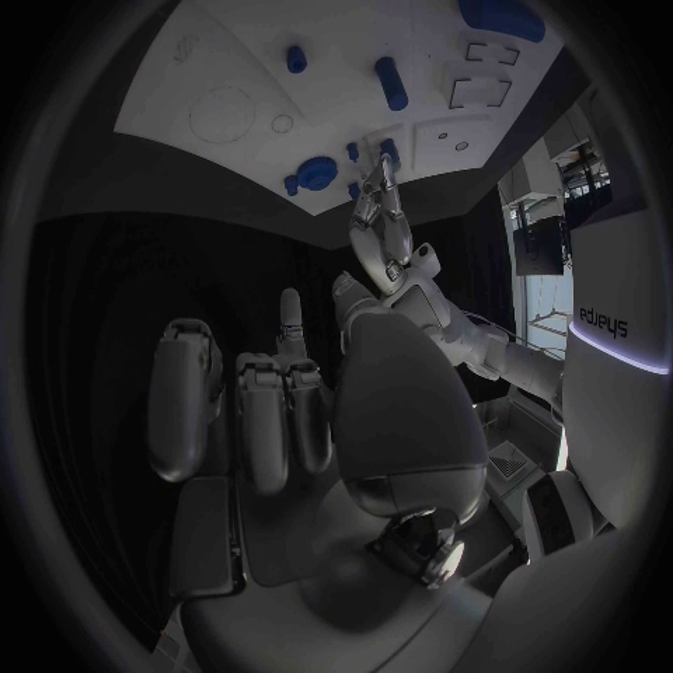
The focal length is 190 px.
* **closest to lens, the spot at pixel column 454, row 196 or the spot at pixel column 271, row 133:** The spot at pixel column 271, row 133.
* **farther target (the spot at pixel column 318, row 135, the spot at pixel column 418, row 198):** The spot at pixel column 418, row 198.
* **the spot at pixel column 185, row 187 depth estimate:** 17.2 cm.
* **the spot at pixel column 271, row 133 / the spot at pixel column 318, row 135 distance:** 5.7 cm.
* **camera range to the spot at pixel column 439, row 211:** 52.0 cm.
